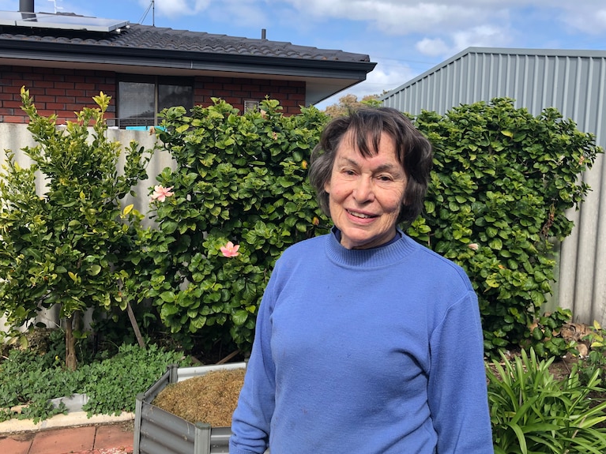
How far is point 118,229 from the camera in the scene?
3569mm

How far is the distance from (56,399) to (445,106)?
939cm

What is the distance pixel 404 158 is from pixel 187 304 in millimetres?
2255

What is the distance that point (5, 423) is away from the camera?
316 centimetres

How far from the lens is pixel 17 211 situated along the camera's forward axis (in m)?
3.38

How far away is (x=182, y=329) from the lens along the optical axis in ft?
12.2

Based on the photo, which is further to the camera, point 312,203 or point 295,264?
point 312,203

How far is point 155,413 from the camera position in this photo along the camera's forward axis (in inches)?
95.9

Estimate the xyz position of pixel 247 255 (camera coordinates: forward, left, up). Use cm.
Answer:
(340, 36, -18)

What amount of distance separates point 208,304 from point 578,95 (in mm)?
6583

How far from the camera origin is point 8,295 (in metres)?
3.32

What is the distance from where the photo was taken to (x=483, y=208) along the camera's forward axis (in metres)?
4.03

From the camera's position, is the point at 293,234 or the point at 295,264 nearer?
the point at 295,264

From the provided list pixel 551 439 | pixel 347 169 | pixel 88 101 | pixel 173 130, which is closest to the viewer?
pixel 347 169

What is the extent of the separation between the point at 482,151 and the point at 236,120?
77.4 inches

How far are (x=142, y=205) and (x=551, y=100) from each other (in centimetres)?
651

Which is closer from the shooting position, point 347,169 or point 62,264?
point 347,169

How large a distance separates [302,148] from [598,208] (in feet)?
9.33

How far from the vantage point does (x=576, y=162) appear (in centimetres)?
417

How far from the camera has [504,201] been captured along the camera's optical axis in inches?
156

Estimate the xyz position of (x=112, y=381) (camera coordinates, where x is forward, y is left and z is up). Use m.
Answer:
(3.41, 1.24, -1.00)

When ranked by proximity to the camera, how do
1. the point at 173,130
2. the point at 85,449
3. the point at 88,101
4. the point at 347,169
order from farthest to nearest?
1. the point at 88,101
2. the point at 173,130
3. the point at 85,449
4. the point at 347,169

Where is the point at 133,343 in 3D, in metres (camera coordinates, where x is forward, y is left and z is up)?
(3.99, 1.29, -0.88)
